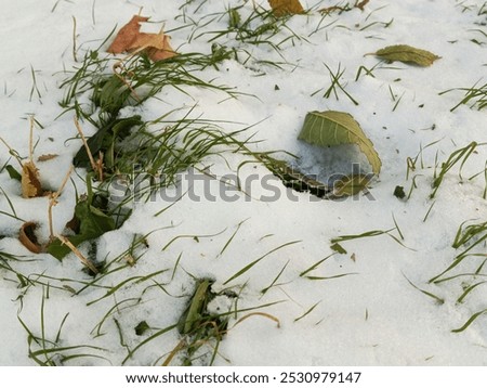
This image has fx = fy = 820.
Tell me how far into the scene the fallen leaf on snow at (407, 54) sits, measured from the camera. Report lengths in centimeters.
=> I'd estimate 89.8 centimeters.
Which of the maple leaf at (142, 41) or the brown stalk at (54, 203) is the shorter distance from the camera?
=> Pretty sure it's the brown stalk.
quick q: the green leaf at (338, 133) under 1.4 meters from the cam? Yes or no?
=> yes
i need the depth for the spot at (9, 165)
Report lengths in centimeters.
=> It's roughly 76.1 centimeters from the lens.
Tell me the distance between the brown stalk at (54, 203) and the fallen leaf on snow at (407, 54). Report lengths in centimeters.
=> It comes to 42.9 centimeters.
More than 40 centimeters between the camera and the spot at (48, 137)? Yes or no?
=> yes
